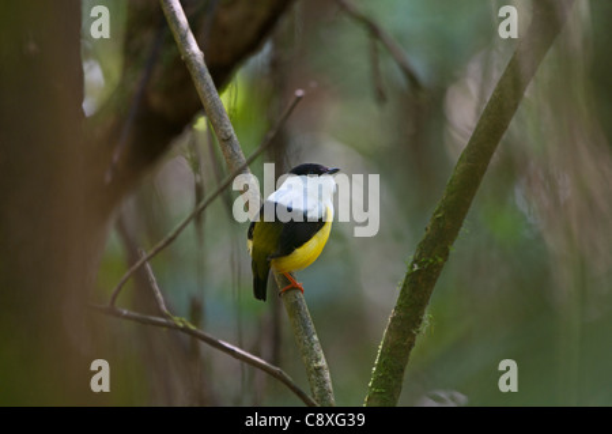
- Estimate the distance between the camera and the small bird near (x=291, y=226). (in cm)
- Close to 73.4cm.
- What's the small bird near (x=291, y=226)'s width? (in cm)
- Somewhere near 5.2cm.
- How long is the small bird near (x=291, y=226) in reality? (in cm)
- I make the small bird near (x=291, y=226) about 10.5cm.
